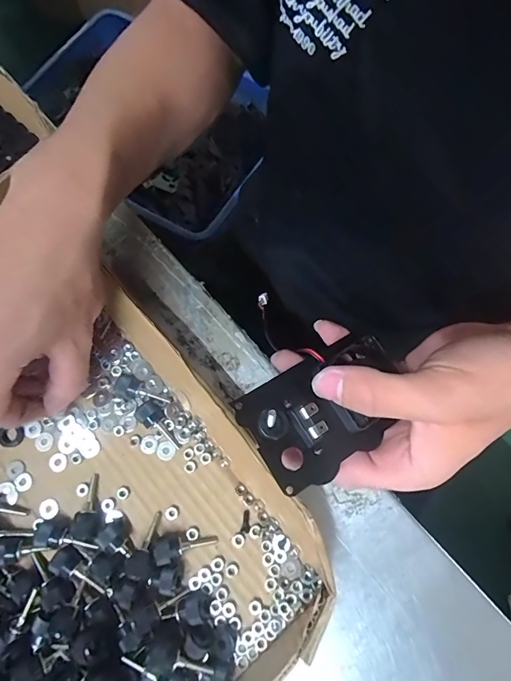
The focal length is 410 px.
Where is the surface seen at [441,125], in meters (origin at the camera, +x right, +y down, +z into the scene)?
(0.109, -0.126, 0.239)

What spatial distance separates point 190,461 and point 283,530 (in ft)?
0.229

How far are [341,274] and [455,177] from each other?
0.147 meters

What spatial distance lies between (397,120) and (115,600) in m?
0.319

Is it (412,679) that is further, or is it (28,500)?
(28,500)

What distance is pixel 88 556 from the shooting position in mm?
239

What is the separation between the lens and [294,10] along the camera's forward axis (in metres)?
0.216

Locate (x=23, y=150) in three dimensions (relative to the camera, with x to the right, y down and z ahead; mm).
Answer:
(-189, -155, 332)

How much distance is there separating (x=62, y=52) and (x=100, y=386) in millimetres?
1062

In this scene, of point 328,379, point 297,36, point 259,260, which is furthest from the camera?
point 259,260

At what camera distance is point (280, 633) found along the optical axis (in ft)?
0.746

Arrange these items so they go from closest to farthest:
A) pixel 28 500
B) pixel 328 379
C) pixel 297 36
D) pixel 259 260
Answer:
1. pixel 328 379
2. pixel 297 36
3. pixel 28 500
4. pixel 259 260

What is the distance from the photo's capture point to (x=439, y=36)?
21.5 centimetres

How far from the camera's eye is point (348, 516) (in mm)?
251

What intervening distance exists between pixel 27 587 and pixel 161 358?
14.8 centimetres

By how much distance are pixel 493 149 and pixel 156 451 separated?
0.273 meters

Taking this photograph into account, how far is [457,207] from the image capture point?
0.258 metres

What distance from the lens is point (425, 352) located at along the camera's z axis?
0.232 m

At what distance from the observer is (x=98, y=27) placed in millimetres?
1031

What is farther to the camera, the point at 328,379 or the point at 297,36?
the point at 297,36

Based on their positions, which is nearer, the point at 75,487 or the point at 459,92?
the point at 459,92

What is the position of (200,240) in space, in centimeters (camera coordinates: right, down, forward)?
(-11.1, -20.1, 82.3)

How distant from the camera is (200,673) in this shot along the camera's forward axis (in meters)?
0.215
